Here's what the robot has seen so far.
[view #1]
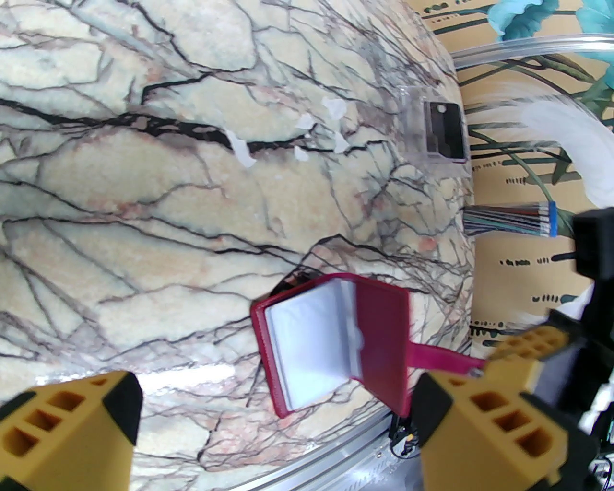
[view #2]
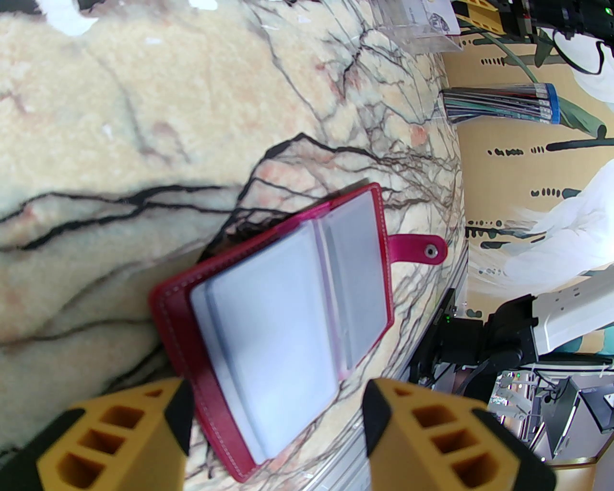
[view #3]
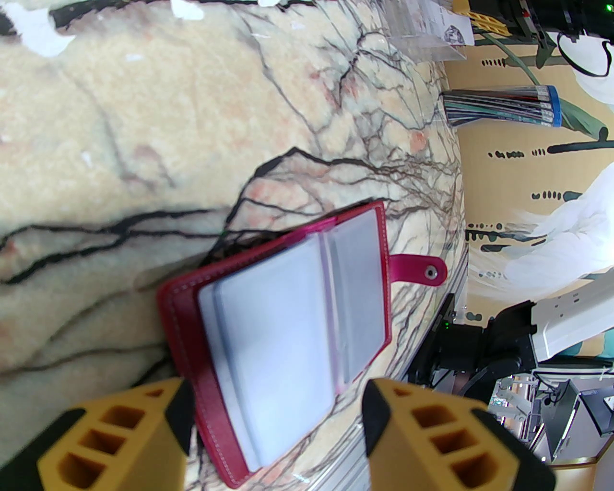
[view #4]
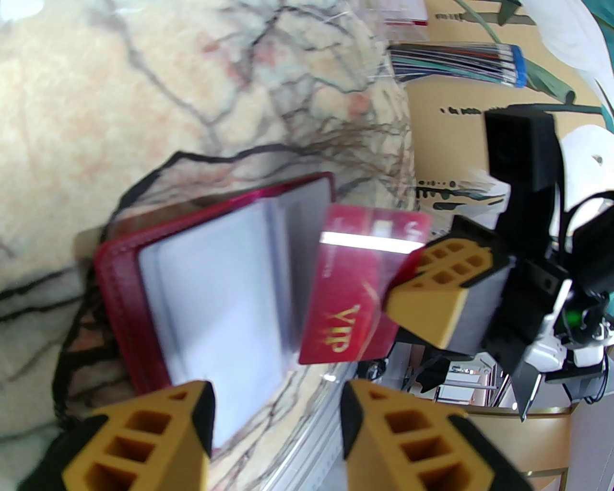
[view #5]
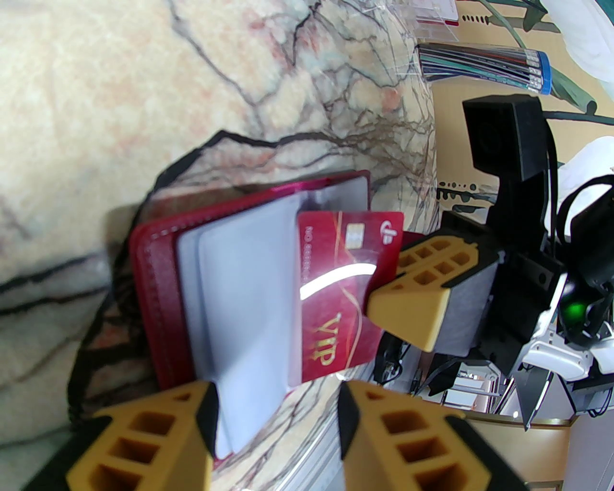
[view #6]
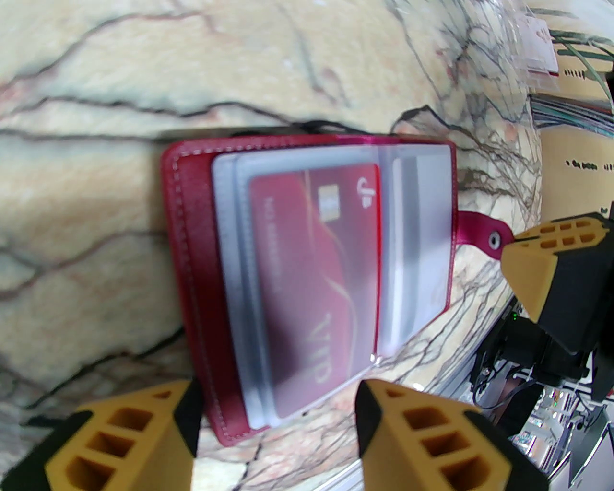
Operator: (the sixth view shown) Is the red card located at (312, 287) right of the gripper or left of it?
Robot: right
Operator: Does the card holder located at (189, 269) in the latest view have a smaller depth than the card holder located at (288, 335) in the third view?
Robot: yes
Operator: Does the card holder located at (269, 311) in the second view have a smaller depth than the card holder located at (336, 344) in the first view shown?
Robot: yes
